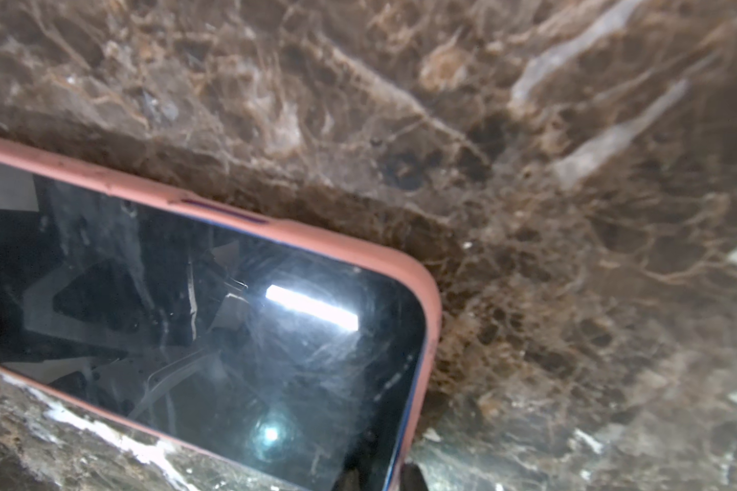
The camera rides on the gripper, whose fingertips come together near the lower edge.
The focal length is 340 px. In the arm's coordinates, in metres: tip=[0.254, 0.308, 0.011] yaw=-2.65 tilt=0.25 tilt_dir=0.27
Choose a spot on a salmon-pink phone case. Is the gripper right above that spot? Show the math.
Salmon-pink phone case: pixel (314, 233)
Going straight down, the gripper lands at: (376, 484)
Gap right in the image ≈ -0.016 m
Gap up in the image ≈ 0.064 m
Image right, in the arm's axes = (cos(yaw), sin(yaw)) = (cos(-2.65), sin(-2.65)) = (-0.882, -0.472)
Image up, in the arm's axes = (-sin(yaw), cos(yaw)) = (0.472, -0.882)
Move = gap right · image right + gap up · image up = -0.016 · (-0.882, -0.472) + 0.064 · (0.472, -0.882) = (0.044, -0.049) m
New position = tip + move = (0.254, 0.308) + (0.044, -0.049) = (0.298, 0.259) m
Length of the move = √(0.044² + (-0.049)²) = 0.066 m
Lined up (within 0.02 m)? 0.066 ≥ 0.02, so no
